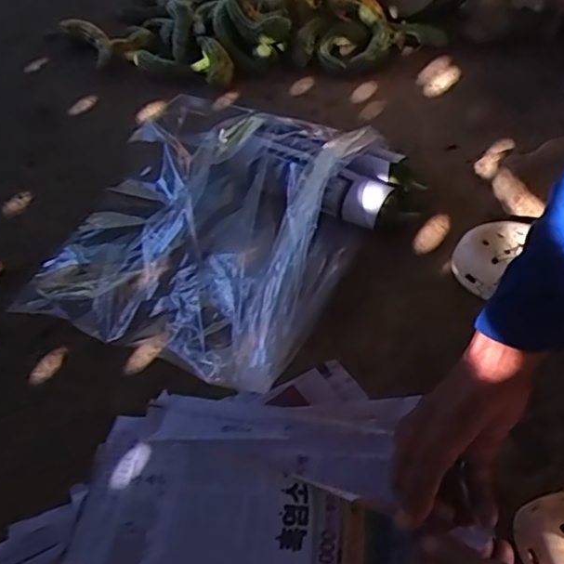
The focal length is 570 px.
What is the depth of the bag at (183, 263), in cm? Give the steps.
Endpoints: (369, 127), (215, 386)
Real span ≈ 32.5 cm
Span in pixels = √((369 - 215)² + (386 - 127)²) = 301 px
Depth = focal length · real span / span in pixels = 570 · 32.5 / 301 = 61.5 cm
